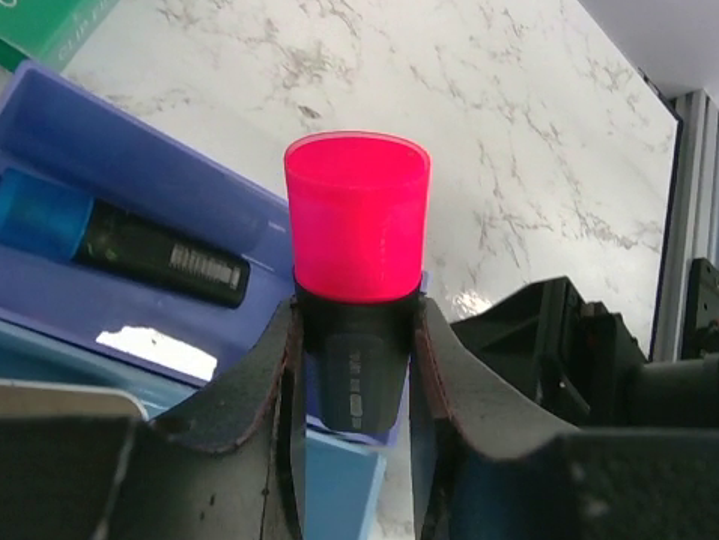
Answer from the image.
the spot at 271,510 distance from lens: 77 mm.
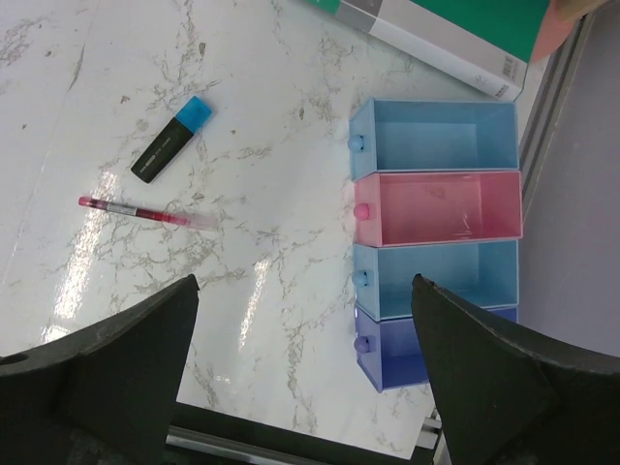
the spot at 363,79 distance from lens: 446 mm.
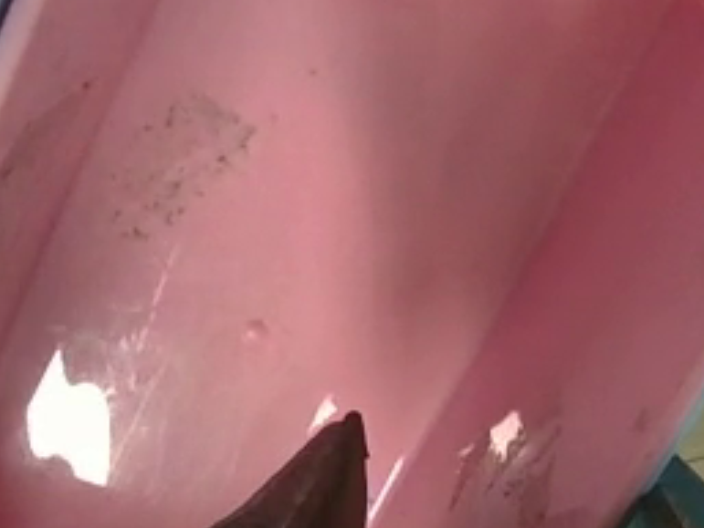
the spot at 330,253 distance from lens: 166 mm.
